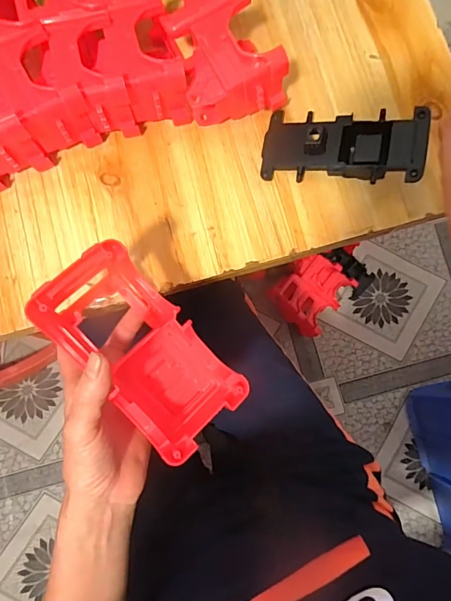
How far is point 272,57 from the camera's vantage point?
35.6 centimetres

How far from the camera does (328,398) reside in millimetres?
904

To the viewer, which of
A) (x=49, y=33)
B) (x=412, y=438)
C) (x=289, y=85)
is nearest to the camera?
(x=49, y=33)

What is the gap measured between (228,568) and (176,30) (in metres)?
0.459

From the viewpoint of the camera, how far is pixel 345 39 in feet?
1.477

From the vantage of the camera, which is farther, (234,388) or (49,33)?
(49,33)

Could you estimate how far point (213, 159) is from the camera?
0.422 meters

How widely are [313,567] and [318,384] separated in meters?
0.672

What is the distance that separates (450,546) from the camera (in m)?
0.845

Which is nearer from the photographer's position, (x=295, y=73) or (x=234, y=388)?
(x=234, y=388)

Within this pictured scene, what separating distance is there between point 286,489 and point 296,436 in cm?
6.8

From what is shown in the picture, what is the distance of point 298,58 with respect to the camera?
44.2 cm

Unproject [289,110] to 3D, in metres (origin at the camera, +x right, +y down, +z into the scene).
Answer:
(0.066, -0.197, 0.433)

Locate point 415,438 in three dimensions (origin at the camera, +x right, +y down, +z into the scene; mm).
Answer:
(401, 291, 885)

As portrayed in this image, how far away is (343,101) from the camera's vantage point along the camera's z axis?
439 mm

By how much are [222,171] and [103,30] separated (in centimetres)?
15.9

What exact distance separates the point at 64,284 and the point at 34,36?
22.5cm

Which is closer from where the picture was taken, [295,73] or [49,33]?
[49,33]

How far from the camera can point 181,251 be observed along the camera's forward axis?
16.00 inches

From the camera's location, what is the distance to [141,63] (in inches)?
13.93

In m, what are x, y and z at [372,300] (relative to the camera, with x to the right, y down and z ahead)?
(0.334, 0.001, 0.953)

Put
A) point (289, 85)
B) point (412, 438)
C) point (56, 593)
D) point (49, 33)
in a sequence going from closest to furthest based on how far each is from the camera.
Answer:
point (56, 593)
point (49, 33)
point (289, 85)
point (412, 438)

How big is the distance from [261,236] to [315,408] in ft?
0.735
